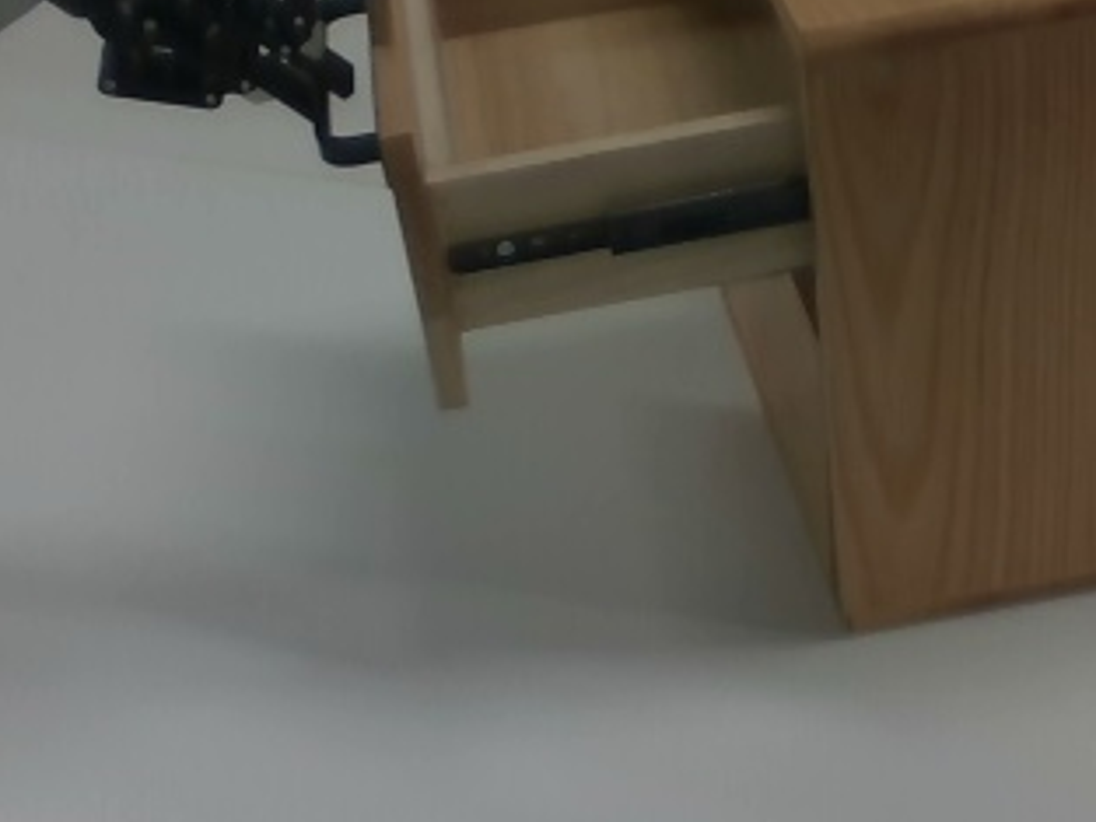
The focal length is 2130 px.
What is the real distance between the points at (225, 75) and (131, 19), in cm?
5.3
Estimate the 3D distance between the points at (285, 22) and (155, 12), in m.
0.06
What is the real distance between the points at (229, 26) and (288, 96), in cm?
5.5
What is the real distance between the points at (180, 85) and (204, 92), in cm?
1.2
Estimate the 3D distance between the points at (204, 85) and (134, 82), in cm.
3.3
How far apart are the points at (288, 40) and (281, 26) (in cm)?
0.7
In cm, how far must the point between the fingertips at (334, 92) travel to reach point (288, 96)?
2.6
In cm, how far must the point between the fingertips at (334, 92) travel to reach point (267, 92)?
3.3
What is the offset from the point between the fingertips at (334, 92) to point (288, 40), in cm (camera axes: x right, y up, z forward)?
-1.7, 2.0, -4.3
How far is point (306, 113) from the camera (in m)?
1.03
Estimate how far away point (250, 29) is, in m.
0.98
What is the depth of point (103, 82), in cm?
100.3
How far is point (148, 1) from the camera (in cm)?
97.0
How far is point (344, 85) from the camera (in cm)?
102.0
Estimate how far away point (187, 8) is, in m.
0.96
